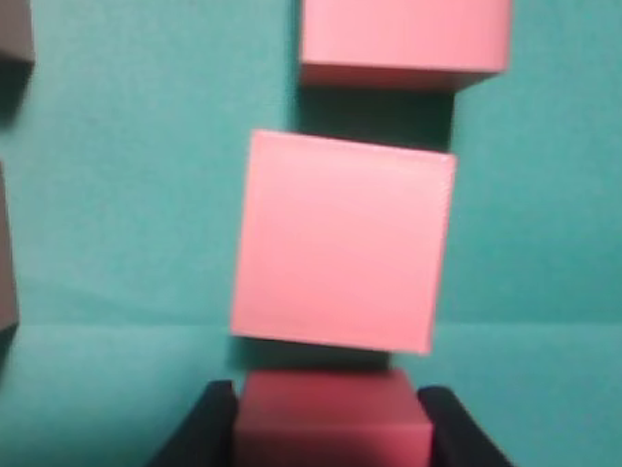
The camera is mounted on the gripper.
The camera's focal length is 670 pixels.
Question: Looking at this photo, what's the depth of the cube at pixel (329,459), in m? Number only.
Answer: 0.10

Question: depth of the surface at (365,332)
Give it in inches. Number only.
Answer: 4

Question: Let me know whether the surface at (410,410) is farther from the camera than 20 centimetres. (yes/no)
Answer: no

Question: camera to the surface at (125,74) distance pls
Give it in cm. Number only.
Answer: 12

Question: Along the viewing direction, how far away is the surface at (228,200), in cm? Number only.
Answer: 12

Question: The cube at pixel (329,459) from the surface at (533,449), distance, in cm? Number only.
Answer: 6

